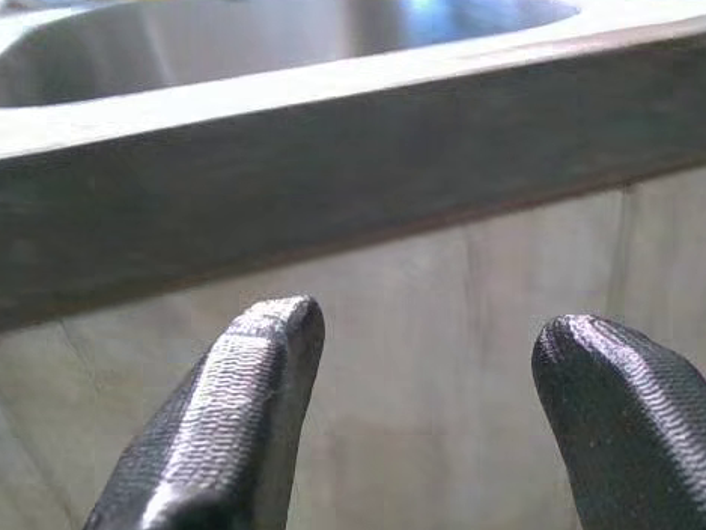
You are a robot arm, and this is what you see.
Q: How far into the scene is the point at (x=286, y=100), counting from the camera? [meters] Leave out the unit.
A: 0.290
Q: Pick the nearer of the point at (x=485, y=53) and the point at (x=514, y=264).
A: point at (x=485, y=53)
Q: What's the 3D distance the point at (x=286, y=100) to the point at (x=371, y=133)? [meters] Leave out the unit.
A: 0.043
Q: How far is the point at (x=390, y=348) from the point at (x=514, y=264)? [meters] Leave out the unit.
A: 0.096
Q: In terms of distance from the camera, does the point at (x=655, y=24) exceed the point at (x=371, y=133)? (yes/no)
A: yes
